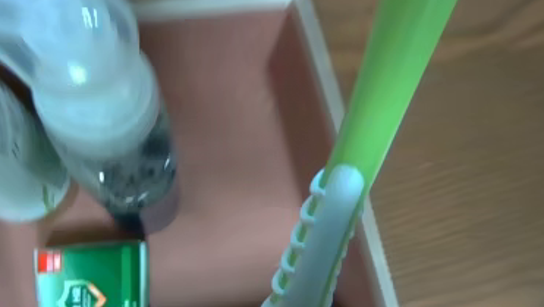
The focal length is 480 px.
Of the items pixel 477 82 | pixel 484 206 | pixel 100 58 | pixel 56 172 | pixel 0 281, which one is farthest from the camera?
pixel 477 82

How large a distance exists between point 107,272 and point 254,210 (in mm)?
93

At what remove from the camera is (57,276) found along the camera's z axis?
0.770ft

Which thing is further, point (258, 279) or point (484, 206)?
point (484, 206)

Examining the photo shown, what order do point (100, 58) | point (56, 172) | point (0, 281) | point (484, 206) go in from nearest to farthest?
point (100, 58) → point (56, 172) → point (0, 281) → point (484, 206)

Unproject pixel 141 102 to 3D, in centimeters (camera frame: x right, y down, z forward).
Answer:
(-4.6, -1.8, 16.9)

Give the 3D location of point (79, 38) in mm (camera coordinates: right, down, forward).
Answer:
(-52, -31, 132)

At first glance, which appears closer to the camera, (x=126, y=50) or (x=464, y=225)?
(x=126, y=50)

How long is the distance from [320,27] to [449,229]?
16.5 cm

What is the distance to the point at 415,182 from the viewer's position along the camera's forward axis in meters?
0.32

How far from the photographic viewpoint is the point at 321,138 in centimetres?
24.3

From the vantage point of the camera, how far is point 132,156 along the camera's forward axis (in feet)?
0.60

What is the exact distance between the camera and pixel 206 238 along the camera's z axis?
28.2cm

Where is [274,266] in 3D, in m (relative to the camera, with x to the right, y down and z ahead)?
(0.002, 0.069, 0.285)

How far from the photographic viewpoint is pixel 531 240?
32.8 cm

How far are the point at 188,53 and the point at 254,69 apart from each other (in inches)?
2.08

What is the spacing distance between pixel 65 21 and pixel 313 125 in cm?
14.4

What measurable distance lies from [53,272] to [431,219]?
0.762 feet

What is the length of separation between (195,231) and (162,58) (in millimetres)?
100

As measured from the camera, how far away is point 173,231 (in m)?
0.28

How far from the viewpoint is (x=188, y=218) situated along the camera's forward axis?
0.28 m

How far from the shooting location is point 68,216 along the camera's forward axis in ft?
0.88

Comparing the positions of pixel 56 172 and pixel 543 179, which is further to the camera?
pixel 543 179
